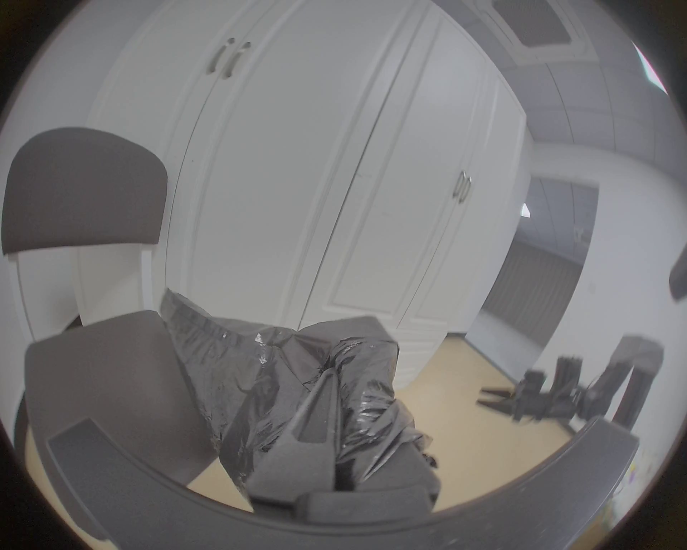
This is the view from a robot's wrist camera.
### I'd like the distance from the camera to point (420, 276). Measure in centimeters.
66.1 centimeters

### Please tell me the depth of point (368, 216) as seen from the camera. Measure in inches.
19.6 inches

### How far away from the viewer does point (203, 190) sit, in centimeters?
33.3 centimeters

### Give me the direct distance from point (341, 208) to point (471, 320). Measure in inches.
93.7 inches

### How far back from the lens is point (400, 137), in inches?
17.0 inches

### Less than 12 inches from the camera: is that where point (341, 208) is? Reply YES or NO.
NO

